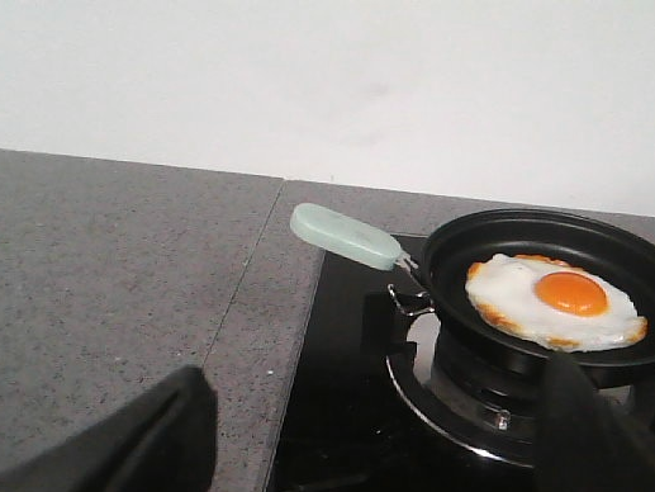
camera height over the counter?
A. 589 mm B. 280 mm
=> B
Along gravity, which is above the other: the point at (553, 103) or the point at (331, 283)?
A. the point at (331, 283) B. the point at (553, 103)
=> B
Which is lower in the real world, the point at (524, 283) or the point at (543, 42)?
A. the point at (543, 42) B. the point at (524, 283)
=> B
